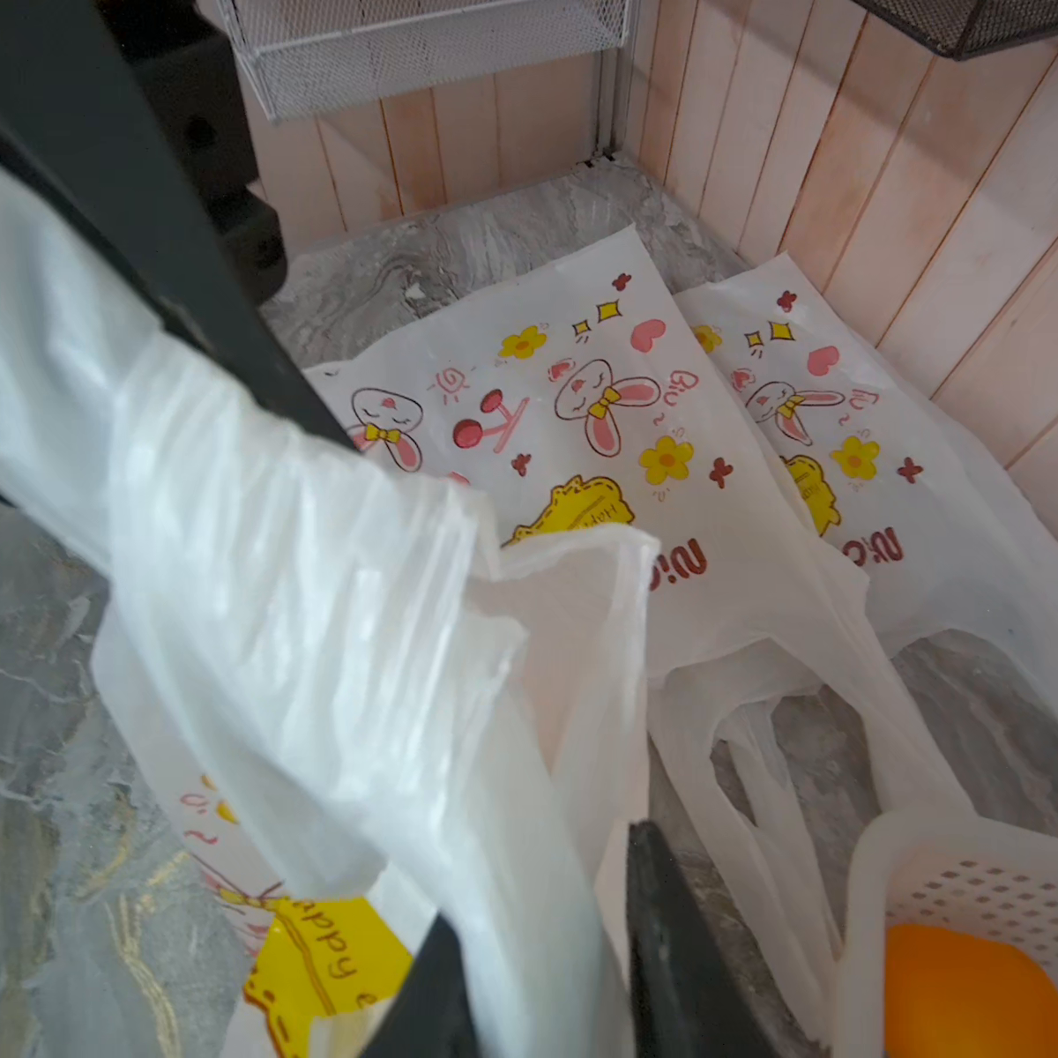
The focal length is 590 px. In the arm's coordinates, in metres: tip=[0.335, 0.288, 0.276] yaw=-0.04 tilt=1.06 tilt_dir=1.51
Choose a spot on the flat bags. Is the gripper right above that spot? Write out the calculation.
Flat bags: pixel (586, 413)
Spot straight below the gripper: (559, 924)
Offset right in the image ≈ 0.012 m
Offset up in the image ≈ 0.301 m
Image right, in the arm's axes = (cos(yaw), sin(yaw)) = (cos(-0.04), sin(-0.04)) = (0.999, -0.040)
Image up, in the arm's axes = (-sin(yaw), cos(yaw)) = (0.040, 0.999)
Move = offset right × image right + offset up × image up = 0.012 × (0.999, -0.040) + 0.301 × (0.040, 0.999) = (0.024, 0.300) m
New position = tip + move = (0.335, 0.288) + (0.024, 0.300) = (0.359, 0.588) m
Length of the move = √(0.024² + 0.300²) = 0.301 m
Lined up (within 0.02 m)? 0.301 ≥ 0.02, so no
